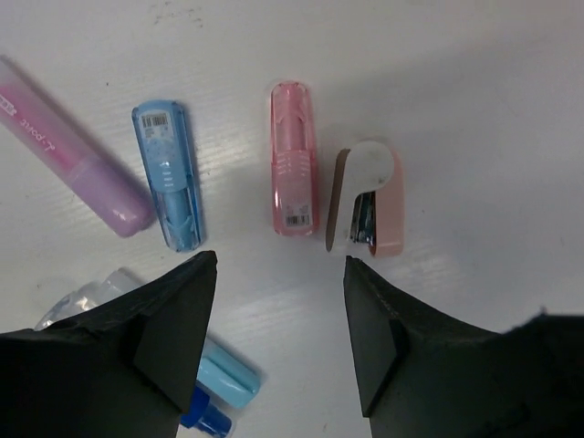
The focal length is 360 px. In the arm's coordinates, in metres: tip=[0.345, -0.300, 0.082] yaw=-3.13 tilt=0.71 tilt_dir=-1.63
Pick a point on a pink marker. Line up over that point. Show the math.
Pink marker: at (25, 114)
Spot straight below the gripper: (275, 234)
Offset right in the image ≈ -0.130 m
Offset up in the image ≈ 0.065 m
Image right, in the arm's axes = (cos(yaw), sin(yaw)) = (cos(-3.13), sin(-3.13)) = (-1.000, -0.012)
Image up, in the arm's axes = (-sin(yaw), cos(yaw)) = (0.012, -1.000)
Move = offset right · image right + offset up · image up = -0.130 · (-1.000, -0.012) + 0.065 · (0.012, -1.000) = (0.131, -0.063) m
Goal = tip + move = (0.345, -0.300) + (0.131, -0.063) = (0.476, -0.363) m
Distance to move = √(0.131² + (-0.063)²) = 0.145 m
Lined up before the move (within 0.02 m)? 0.145 ≥ 0.02, so no
